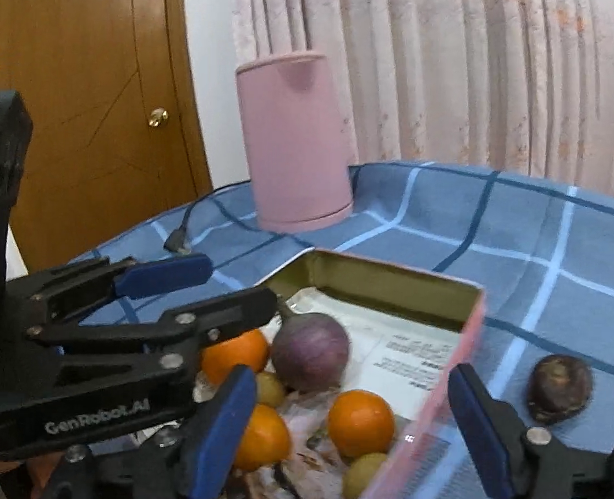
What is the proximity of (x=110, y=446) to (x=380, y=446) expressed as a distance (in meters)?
0.173

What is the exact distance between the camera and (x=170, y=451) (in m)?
0.068

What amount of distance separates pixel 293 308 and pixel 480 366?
0.503ft

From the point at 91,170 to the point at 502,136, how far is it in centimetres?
154.1

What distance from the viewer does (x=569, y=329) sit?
0.194 meters

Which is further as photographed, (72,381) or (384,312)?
(384,312)

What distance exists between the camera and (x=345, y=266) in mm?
270

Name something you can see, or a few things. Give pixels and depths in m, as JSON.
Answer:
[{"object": "tin tray", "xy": [404, 285], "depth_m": 0.237}]

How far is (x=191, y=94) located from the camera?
39.00 inches

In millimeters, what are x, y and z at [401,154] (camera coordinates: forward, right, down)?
(1134, 328, -344)

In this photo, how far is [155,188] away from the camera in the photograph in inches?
41.77

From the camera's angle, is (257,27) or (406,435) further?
(257,27)

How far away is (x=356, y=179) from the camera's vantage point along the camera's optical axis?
0.507 metres

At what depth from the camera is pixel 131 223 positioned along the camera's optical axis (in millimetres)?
1056

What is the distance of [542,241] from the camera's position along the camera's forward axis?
0.955 ft

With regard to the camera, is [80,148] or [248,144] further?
[80,148]

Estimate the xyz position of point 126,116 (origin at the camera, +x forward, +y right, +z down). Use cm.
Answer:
(93.1, -60.0, -44.4)

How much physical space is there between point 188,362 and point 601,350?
263 mm
